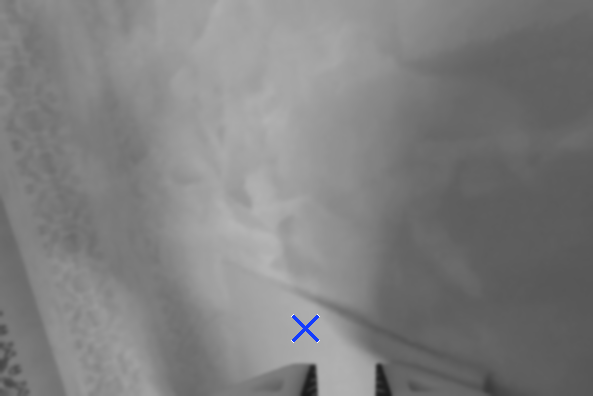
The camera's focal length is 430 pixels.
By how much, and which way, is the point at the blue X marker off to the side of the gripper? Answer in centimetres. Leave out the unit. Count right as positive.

-1.1

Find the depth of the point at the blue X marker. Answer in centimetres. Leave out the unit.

11.9

